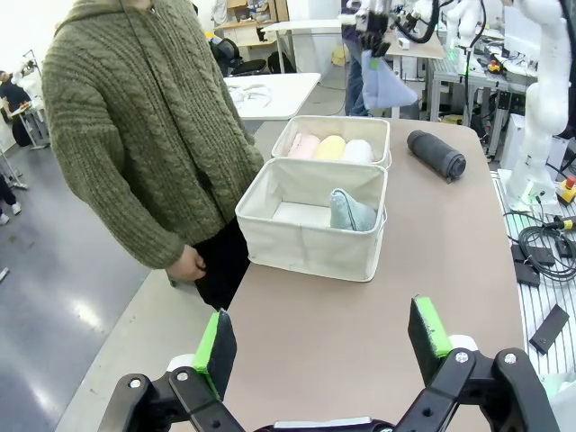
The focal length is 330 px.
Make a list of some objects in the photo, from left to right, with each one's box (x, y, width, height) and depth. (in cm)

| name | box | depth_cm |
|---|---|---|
| white table | [12, 100, 38, 50] | 366.1 |
| white table | [225, 73, 95, 48] | 145.1 |
| white fabric storage bin | [236, 158, 152, 124] | 80.4 |
| white table | [262, 19, 80, 55] | 311.5 |
| white fabric storage bin | [272, 116, 120, 53] | 87.2 |
| pink rolled towel | [288, 133, 32, 26] | 89.5 |
| yellow rolled towel | [313, 136, 33, 24] | 87.3 |
| white rolled towel | [340, 140, 34, 24] | 84.2 |
| dark gray rolled towel | [408, 130, 58, 53] | 83.9 |
| white table | [490, 47, 47, 31] | 180.5 |

